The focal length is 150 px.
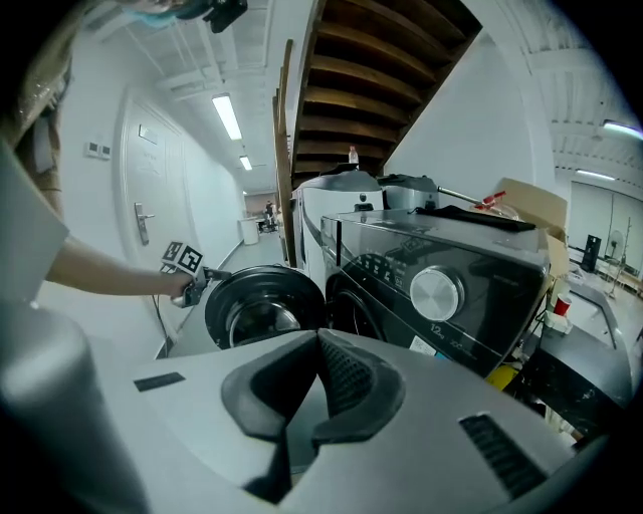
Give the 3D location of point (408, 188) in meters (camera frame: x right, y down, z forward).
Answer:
(0.717, -0.533, 1.060)

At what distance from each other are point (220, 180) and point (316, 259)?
11.150 ft

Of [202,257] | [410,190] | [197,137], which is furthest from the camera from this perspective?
[197,137]

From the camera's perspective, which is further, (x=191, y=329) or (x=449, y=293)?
(x=191, y=329)

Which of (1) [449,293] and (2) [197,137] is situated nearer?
(1) [449,293]

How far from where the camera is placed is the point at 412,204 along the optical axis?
1.085m

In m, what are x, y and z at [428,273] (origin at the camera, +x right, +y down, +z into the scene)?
(0.126, 0.022, 0.152)

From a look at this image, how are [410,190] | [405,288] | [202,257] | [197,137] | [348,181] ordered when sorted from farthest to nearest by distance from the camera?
[197,137] → [410,190] → [348,181] → [202,257] → [405,288]

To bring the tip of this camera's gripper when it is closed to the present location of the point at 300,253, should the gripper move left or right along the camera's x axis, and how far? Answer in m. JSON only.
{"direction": "left", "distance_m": 0.136}

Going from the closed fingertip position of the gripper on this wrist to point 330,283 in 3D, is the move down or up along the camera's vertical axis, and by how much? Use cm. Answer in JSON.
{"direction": "down", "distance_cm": 5.3}

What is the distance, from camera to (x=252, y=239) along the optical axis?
4033 mm

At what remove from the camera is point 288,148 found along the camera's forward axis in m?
1.559

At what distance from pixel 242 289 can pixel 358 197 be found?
2.506ft

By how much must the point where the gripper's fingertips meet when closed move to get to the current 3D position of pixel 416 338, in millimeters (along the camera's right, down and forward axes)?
(151, 72, 78)

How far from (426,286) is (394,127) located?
2.049 meters

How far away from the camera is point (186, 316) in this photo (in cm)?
125.7

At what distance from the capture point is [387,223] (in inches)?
10.76

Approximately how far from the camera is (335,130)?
4.004 ft

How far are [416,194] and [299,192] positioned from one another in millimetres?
918

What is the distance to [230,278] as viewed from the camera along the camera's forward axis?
39.8cm

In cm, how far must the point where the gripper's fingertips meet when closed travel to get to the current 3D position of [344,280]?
32.1

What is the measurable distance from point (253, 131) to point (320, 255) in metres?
3.070

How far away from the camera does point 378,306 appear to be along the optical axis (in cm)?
27.4

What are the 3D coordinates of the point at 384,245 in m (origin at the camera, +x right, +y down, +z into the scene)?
(0.110, -0.015, 0.243)

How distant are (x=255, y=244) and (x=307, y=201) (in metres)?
3.460

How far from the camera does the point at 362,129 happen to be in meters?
1.283

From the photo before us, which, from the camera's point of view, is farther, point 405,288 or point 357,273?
point 357,273
